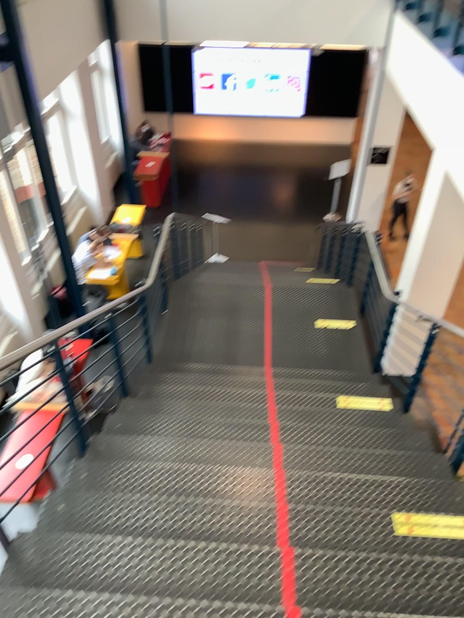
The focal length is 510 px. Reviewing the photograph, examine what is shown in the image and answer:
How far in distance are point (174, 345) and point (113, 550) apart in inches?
116

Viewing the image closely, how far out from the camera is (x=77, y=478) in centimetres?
269

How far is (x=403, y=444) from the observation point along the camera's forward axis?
10.6 ft

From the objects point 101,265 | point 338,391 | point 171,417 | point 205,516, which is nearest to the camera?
point 205,516

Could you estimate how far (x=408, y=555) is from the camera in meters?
2.15

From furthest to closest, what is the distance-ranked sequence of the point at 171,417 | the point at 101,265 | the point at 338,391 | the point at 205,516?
the point at 338,391
the point at 171,417
the point at 101,265
the point at 205,516

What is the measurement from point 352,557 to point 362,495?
0.53m

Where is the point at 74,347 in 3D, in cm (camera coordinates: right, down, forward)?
(-94, 27, 308)

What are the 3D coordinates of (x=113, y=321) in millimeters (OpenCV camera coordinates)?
(-911, 145, 3947)

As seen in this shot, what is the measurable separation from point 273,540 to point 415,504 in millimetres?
811

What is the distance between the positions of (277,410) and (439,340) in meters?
1.29

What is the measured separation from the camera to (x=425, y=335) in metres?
3.36

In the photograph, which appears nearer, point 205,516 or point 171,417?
point 205,516

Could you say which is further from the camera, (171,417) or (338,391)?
(338,391)

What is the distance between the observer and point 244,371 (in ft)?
15.4

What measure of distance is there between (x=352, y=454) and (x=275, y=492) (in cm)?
130

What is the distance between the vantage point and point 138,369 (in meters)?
4.64

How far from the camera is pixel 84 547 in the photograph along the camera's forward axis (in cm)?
208

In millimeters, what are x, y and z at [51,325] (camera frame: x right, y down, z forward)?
(-1055, 138, 2980)

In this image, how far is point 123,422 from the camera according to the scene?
3.49 m

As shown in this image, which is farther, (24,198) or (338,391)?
(338,391)

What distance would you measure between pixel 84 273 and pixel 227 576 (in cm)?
177

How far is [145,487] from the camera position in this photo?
2615 mm
